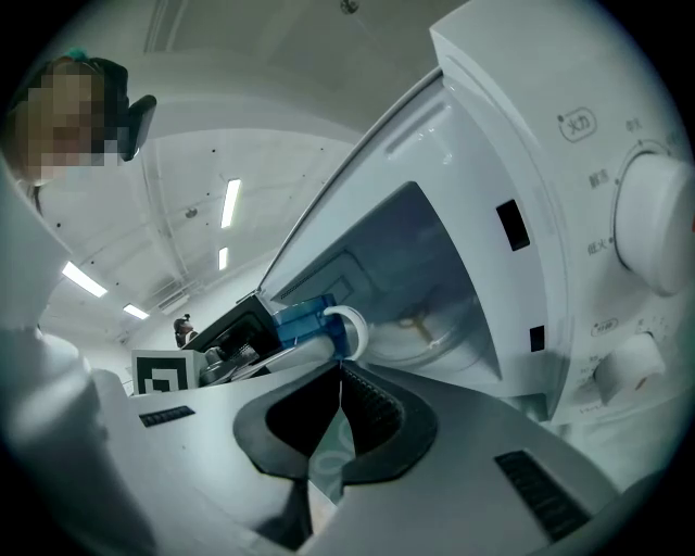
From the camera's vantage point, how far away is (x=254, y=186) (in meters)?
2.96

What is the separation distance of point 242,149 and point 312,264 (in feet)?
11.04

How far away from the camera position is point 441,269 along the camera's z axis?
320mm

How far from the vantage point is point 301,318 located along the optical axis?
0.15 m

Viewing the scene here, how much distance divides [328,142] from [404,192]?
4.37m

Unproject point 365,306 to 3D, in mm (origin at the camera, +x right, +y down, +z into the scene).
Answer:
(53, 80, 419)

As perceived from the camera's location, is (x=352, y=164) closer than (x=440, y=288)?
Yes

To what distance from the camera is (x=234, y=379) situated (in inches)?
3.88

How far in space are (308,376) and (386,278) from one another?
375mm

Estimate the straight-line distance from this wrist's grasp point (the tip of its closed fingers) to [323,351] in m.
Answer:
0.03

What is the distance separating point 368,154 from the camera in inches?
2.84

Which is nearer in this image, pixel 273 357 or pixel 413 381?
pixel 413 381

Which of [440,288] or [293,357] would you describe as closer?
[293,357]

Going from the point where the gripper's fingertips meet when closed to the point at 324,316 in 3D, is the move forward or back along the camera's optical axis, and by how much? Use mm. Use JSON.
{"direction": "forward", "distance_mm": 46}

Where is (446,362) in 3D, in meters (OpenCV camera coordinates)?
(0.116, 0.098, 0.156)

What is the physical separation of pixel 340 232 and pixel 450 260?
0.982 ft

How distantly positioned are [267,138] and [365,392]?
3.58 metres

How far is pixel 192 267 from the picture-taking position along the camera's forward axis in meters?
3.33

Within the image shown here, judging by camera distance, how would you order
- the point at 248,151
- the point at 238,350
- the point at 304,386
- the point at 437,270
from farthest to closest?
the point at 248,151 → the point at 437,270 → the point at 238,350 → the point at 304,386

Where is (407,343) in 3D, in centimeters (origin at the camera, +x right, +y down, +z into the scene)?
(9.1, 9.8, 21.9)

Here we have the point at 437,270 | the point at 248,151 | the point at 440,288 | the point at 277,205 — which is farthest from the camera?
the point at 277,205

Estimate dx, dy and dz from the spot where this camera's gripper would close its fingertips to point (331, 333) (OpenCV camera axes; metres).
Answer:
(-0.006, 0.002, 0.042)

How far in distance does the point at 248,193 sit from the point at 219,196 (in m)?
0.62

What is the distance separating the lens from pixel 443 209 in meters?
0.07

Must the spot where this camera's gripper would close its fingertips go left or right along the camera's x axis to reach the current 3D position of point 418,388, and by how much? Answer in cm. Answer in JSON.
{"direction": "right", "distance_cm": 4.2}

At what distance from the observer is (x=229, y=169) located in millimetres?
2251

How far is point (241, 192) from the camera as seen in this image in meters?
2.86
